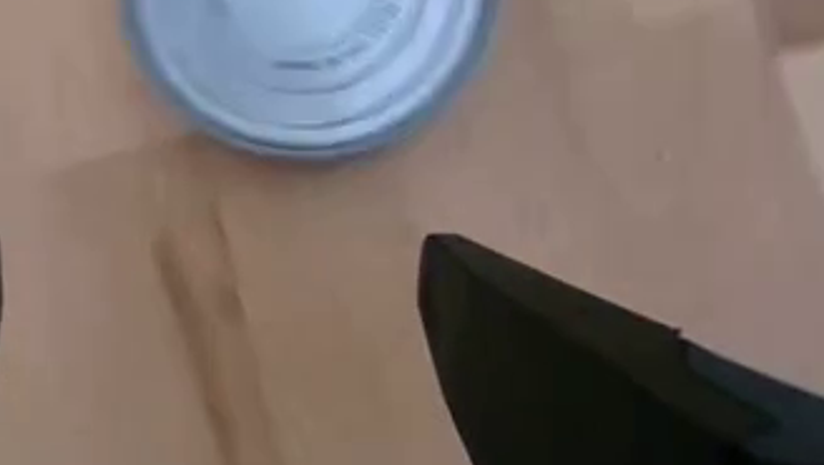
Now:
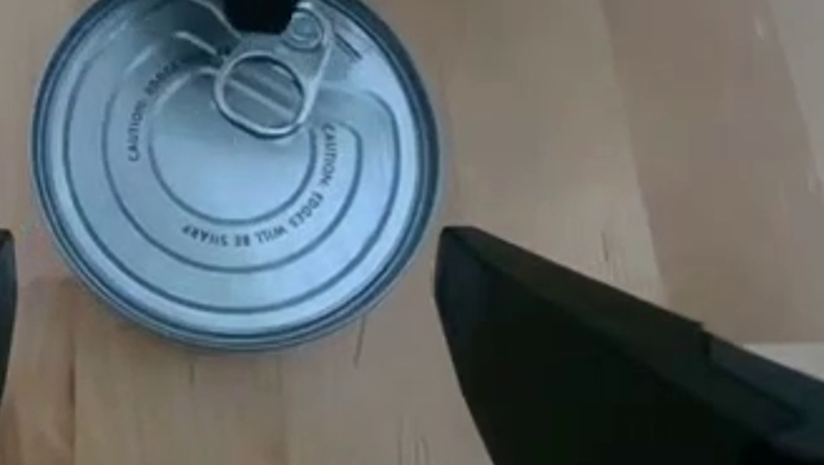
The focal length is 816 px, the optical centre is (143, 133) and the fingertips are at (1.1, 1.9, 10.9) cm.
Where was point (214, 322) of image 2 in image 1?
[325, 137]
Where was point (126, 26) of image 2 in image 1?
out of view
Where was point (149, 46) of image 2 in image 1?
out of view
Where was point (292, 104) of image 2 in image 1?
out of view
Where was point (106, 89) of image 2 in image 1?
out of view
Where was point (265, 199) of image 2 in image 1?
[345, 20]
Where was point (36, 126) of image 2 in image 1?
[126, 14]
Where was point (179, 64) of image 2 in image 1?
out of view
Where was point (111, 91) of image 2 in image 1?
out of view
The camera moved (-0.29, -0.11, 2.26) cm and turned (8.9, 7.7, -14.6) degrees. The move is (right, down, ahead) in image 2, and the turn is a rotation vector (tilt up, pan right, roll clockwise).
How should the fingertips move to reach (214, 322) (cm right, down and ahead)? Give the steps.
Match in image 1: (325, 137)
Lens distortion: small
With the camera's turn undone = (325, 137) rotated by (-8.9, -7.7, 14.6) degrees = (193, 294)
Shift in y = 294 - 322 = -28 px
Pixels from centre = 294 - 133 = 161 px
Depth = (focal length * move down - pixels from centre * move ahead) / shift = (816 * (-0.11) - 161 * 2.26) / (-28) = (-89.76 - 363.86) / (-28) = -453.62 / (-28) = 16.2 cm
Right of the camera = (x - centre x) * depth / focal length = (214 - 143) * 16.2 / 816 = 1.4 cm
Down from the camera = (y - centre y) * depth / focal length = (322 - 133) * 16.2 / 816 = 3.8 cm
Offset = (right, down, depth) - fingertips = (1.4, 3.8, 16.2) - (1.1, 1.9, 10.9) = (0.3, 1.9, 5.3) cm
Between the fingers? no
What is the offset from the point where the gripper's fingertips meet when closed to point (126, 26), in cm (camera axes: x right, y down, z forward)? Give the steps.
Match in image 1: out of view, so can't triangulate
Depth: about 17.7 cm
Right of the camera = (x - centre x) * depth / focal length = (126 - 143) * 17.7 / 816 = -0.4 cm
Down from the camera = (y - centre y) * depth / focal length = (26 - 133) * 17.7 / 816 = -2.3 cm
Offset = (right, down, depth) - fingertips = (-0.4, -2.3, 17.7) - (1.1, 1.9, 10.9) = (-1.5, -4.2, 6.8) cm
Between the fingers? no
